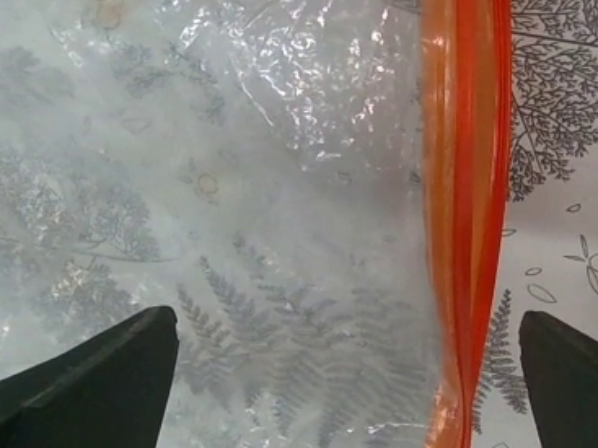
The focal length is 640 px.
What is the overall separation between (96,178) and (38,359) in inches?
4.20

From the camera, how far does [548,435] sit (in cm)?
12.4

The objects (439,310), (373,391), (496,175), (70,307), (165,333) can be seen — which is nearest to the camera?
(165,333)

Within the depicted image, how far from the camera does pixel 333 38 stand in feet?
0.618

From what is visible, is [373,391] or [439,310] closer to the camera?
[439,310]

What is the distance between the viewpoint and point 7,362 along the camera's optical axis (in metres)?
0.309

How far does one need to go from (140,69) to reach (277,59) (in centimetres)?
5.0

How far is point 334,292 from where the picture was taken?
0.224 meters

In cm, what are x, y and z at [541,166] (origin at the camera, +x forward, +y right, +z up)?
(18.0, 7.0, 1.6)

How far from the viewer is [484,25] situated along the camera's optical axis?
0.561 ft

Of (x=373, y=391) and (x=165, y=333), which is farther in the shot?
(x=373, y=391)

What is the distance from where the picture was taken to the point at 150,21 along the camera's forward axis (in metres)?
0.209

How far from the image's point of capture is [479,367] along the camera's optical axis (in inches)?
8.43

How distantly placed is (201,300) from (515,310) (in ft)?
0.385

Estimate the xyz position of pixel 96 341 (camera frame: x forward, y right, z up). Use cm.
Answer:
(12.2, -3.7, -2.2)

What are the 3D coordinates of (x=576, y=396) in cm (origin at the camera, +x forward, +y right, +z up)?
(10.7, 4.9, -3.0)

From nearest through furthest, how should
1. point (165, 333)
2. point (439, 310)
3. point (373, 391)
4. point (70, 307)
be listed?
1. point (165, 333)
2. point (439, 310)
3. point (373, 391)
4. point (70, 307)

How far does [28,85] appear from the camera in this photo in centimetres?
23.8

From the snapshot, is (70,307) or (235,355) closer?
(235,355)

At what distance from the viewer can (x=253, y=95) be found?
0.675ft

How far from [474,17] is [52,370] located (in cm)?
13.5

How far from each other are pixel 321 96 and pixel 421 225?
0.051 metres
